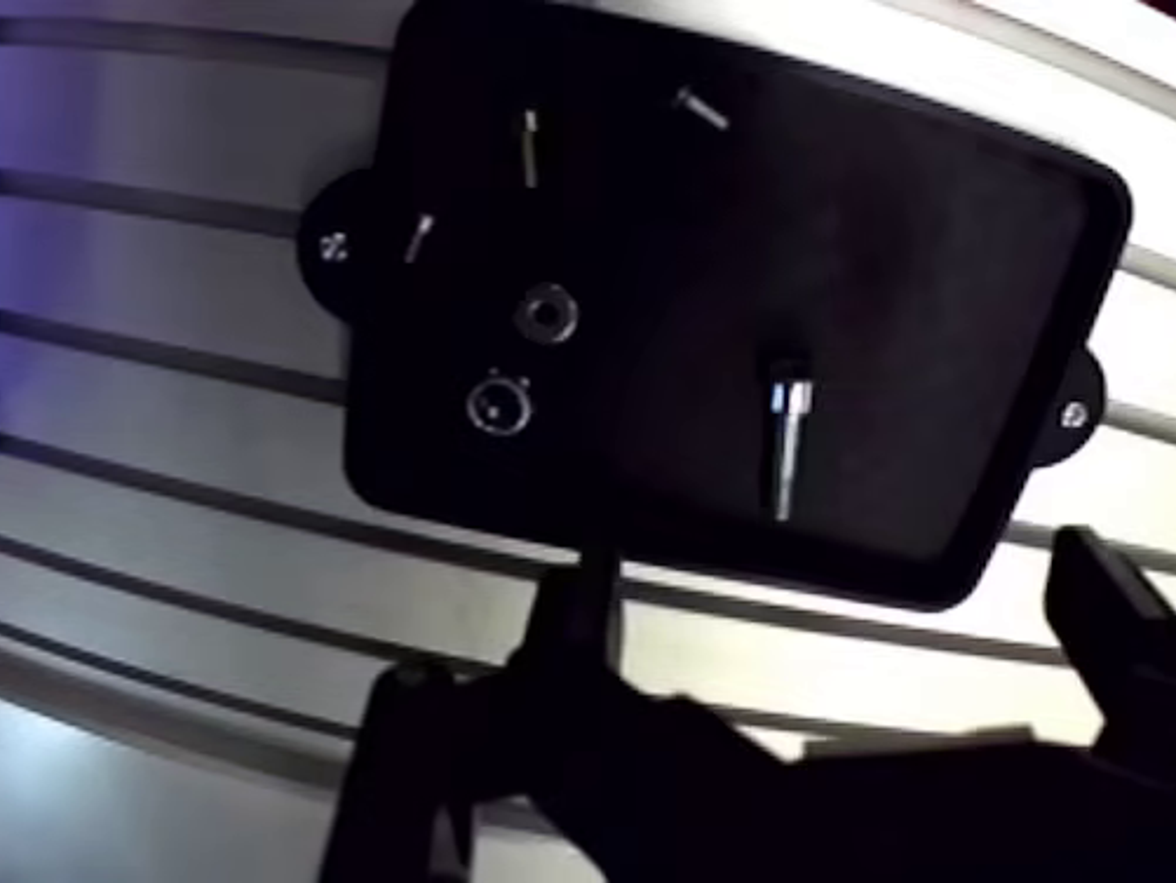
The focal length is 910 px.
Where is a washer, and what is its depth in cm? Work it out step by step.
Pixel: (550, 308)
Edges: (520, 300), (577, 329)
Span in pixels = √((577 − 520)² + (329 − 300)²) = 64 px
Real span ≈ 1.8 cm
Distance from the camera = focal length × real span / span in pixels = 910 × 1.8 / 64 = 25.6 cm
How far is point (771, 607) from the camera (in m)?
0.309
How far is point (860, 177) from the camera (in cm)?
22.9
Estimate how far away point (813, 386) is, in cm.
25.7
